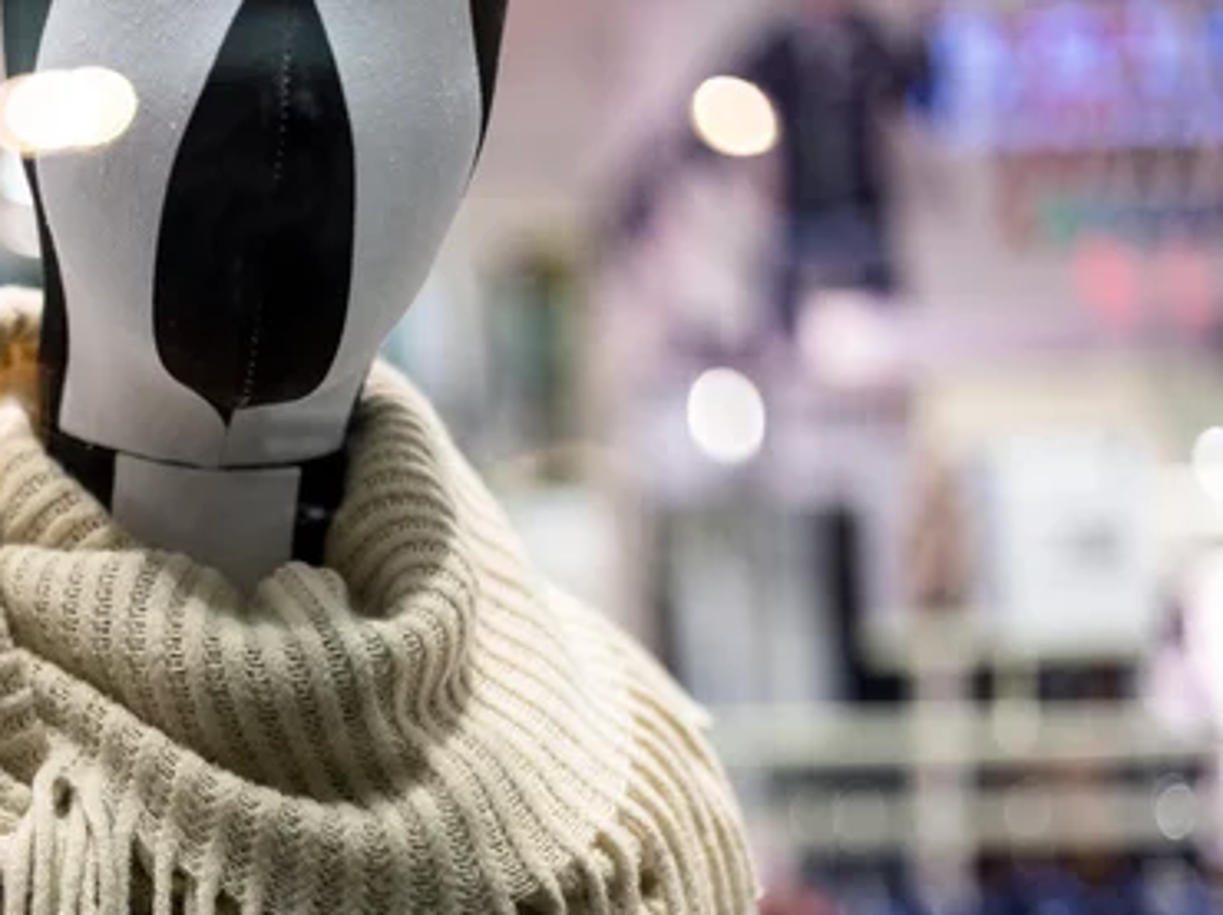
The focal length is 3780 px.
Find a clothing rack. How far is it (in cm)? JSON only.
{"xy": [970, 774], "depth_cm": 394.5}
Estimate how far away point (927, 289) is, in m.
3.757
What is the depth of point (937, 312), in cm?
376.9
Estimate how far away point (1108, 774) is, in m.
3.846
